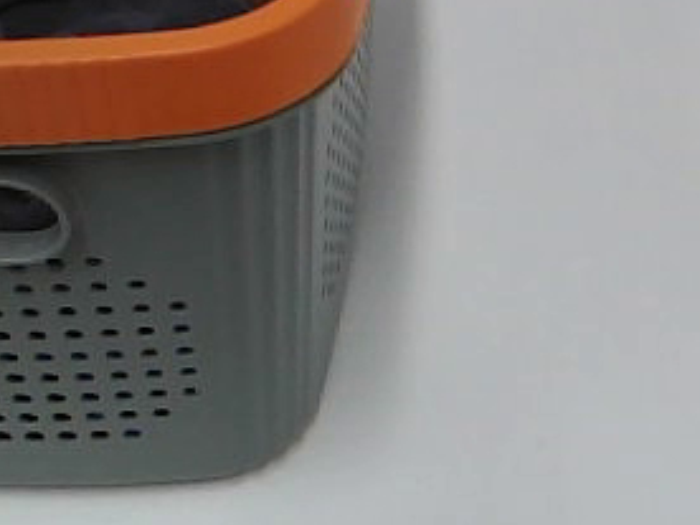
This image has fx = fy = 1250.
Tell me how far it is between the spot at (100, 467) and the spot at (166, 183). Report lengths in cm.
13.8 cm
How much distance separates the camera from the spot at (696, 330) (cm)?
48.5 cm
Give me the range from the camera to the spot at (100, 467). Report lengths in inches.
16.4 in
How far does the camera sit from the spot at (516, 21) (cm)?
62.8 cm
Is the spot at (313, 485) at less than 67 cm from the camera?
Yes
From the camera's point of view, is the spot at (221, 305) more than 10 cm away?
Yes
